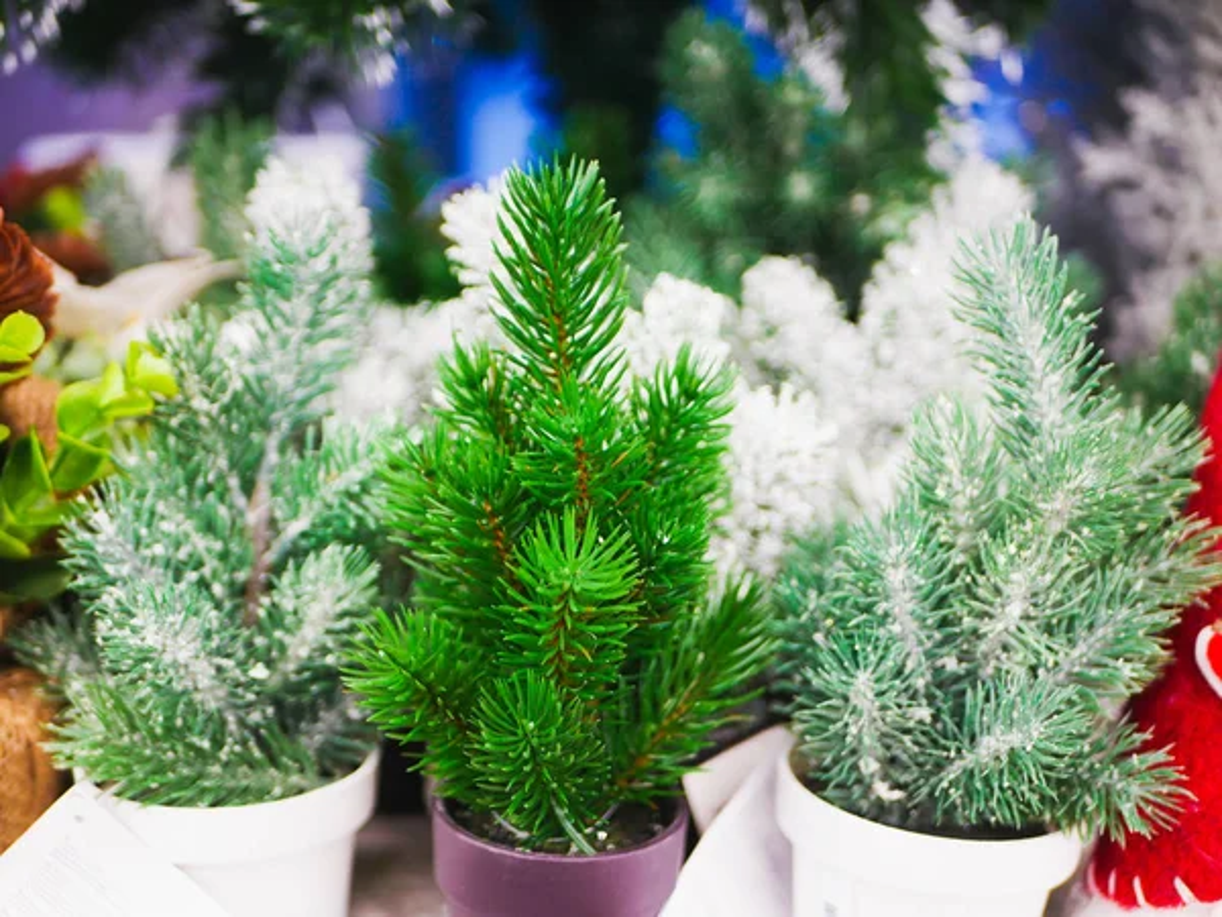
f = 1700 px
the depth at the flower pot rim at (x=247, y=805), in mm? 604 millimeters
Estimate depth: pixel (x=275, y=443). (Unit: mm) 658 millimeters
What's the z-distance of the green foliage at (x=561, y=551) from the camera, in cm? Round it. 54 centimeters
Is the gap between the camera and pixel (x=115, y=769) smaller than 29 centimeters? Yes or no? no
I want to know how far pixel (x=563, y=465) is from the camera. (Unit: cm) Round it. 54 centimeters
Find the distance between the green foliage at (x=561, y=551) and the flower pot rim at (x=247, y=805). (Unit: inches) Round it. 6 inches
